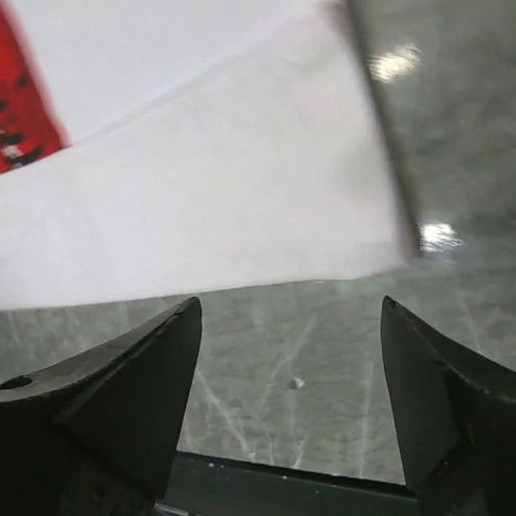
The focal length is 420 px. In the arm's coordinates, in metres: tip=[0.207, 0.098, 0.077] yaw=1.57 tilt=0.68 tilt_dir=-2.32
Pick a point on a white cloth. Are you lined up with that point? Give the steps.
White cloth: at (246, 180)
Spot straight below the gripper: (369, 240)
Offset right in the image ~ -0.072 m
Offset up in the image ~ 0.021 m
Image right, in the arm's axes = (cos(yaw), sin(yaw)) = (cos(1.57), sin(1.57)) = (0.001, 1.000)
Image up, in the arm's axes = (-sin(yaw), cos(yaw)) = (-1.000, 0.001)
Move = offset right * image right + offset up * image up = -0.072 * (0.001, 1.000) + 0.021 * (-1.000, 0.001) = (-0.021, -0.072) m
Target = tip + move = (0.207, 0.098) + (-0.021, -0.072) = (0.186, 0.026) m
Length of the move = sqrt((-0.021)**2 + (-0.072)**2) = 0.075 m
Lined up (within 0.02 m)? 0.075 >= 0.02, so no
